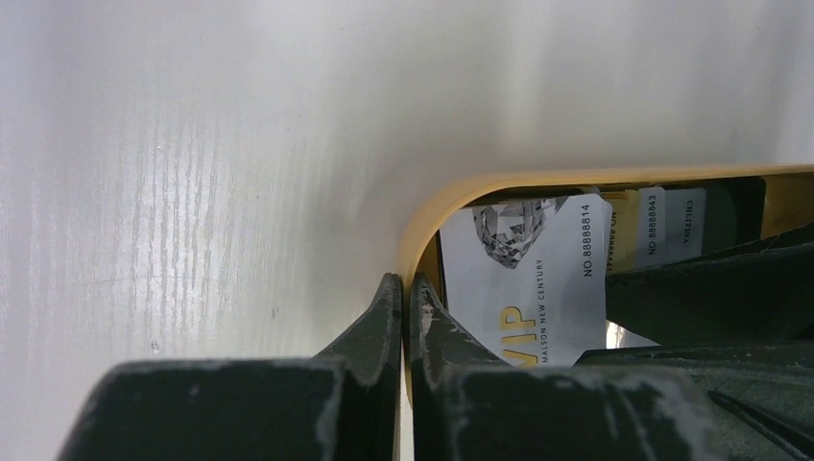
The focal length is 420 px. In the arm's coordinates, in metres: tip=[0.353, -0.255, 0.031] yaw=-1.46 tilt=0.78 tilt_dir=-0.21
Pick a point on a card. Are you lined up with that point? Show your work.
Card: pixel (524, 249)
Going straight down, the gripper lands at: (394, 271)
Gap right in the image ≈ 0.034 m
Gap up in the image ≈ 0.015 m
Image right, in the arm's axes = (cos(yaw), sin(yaw)) = (cos(-1.46), sin(-1.46)) = (0.111, -0.994)
Image up, in the arm's axes = (-sin(yaw), cos(yaw)) = (0.994, 0.111)
Move = gap right * image right + gap up * image up = 0.034 * (0.111, -0.994) + 0.015 * (0.994, 0.111) = (0.019, -0.032) m
New position = tip + move = (0.353, -0.255) + (0.019, -0.032) = (0.372, -0.287) m
Distance to move = sqrt(0.019^2 + (-0.032)^2) = 0.037 m
Lined up (within 0.02 m)? 0.037 >= 0.02, so no
